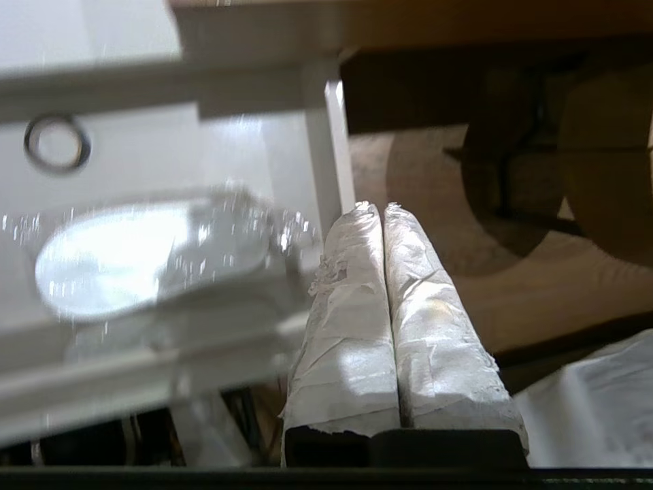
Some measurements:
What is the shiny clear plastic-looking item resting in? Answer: A white drawer or tray
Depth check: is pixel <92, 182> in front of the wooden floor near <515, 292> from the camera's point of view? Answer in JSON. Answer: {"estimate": true}
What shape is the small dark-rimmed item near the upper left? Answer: A round ring
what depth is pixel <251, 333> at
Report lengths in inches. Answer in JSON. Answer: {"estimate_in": 18.6}
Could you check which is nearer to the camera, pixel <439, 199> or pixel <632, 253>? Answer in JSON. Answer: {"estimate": "pixel <632, 253>"}
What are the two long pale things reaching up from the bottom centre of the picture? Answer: They are the gripper's two fingers, covered in wrinkled whitish tape or wrapping.
